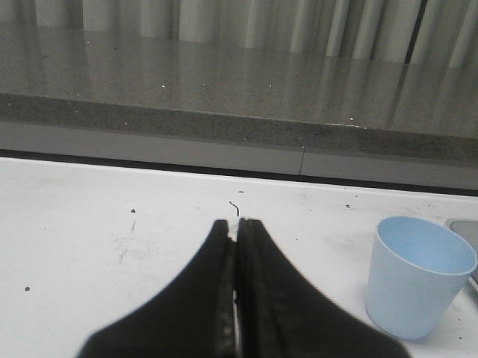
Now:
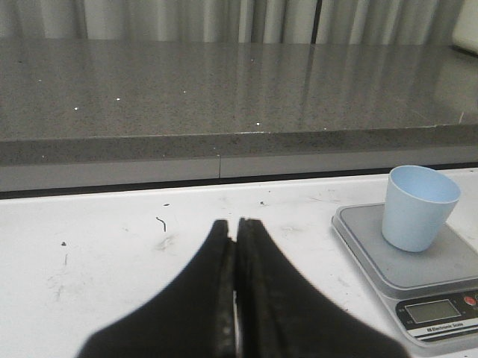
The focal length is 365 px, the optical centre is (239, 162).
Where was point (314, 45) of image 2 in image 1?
[407, 64]
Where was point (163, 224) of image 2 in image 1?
[236, 209]
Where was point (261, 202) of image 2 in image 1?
[347, 205]
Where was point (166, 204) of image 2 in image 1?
[241, 191]
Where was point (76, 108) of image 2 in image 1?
[163, 86]
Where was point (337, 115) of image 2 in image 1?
[445, 123]
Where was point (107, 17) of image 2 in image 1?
[199, 21]
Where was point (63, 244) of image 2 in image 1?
[133, 211]
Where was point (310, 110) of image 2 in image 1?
[411, 115]
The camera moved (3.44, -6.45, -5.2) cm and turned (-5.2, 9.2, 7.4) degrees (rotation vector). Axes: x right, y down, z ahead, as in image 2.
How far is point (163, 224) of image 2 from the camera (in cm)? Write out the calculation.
Same point in image 1: (236, 209)
Lens distortion: small
With the camera's turn undone = (236, 209) rotated by (5.2, -9.2, -7.4) degrees = (181, 180)
Disparity in y = 180 - 224 = -44 px
Pixels from centre = 180 - 162 = 18 px
Depth = (focal length × move down - pixels from centre × move ahead) / disparity = (365 × (-6.45) - 18 × (-5.2)) / (-44) = (-2354.25 - (-93.6)) / (-44) = -2260.65 / (-44) = 51.4 cm
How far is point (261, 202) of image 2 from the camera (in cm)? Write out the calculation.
Same point in image 1: (347, 205)
Lens distortion: small
With the camera's turn undone = (347, 205) rotated by (5.2, -9.2, -7.4) degrees = (288, 161)
Disparity in y = 161 - 202 = -41 px
Pixels from centre = 161 - 162 = -1 px
Depth = (focal length × move down - pixels from centre × move ahead) / disparity = (365 × (-6.45) - (-1) × (-5.2)) / (-41) = (-2354.25 - 5.2) / (-41) = -2359.45 / (-41) = 57.5 cm
